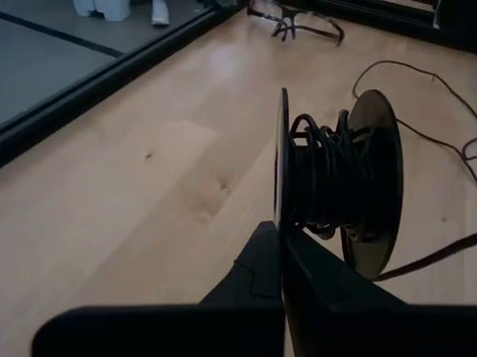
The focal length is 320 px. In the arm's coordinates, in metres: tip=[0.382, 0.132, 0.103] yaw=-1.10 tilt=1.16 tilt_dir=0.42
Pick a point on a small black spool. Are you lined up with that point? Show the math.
Small black spool: at (339, 178)
Where the gripper would land if it went straight down: (281, 237)
Offset right in the picture ≈ 0.019 m
Offset up in the picture ≈ 0.015 m
Picture right, in the arm's axes = (cos(yaw), sin(yaw)) = (cos(-1.10), sin(-1.10)) = (0.454, -0.891)
Picture up, in the arm's axes = (-sin(yaw), cos(yaw)) = (0.891, 0.454)
Move = offset right × picture right + offset up × picture up = 0.019 × (0.454, -0.891) + 0.015 × (0.891, 0.454) = (0.022, -0.010) m
New position = tip + move = (0.382, 0.132) + (0.022, -0.010) = (0.404, 0.122) m
Distance to move = √(0.022² + (-0.010)²) = 0.024 m
Lined up (within 0.02 m)? 0.024 ≥ 0.02, so no
